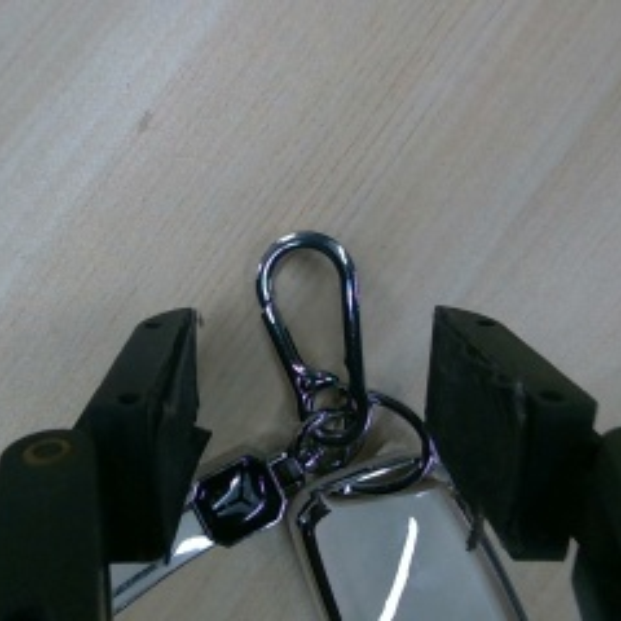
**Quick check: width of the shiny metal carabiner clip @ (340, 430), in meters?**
Roughly 0.018 m

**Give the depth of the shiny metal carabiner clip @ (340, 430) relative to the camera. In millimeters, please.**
Roughly 118 mm

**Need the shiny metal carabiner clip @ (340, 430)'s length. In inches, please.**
Roughly 1.8 in

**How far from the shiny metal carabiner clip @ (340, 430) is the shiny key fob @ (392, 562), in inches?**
Roughly 1.2 in

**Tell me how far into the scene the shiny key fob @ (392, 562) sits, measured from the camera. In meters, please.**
Roughly 0.117 m

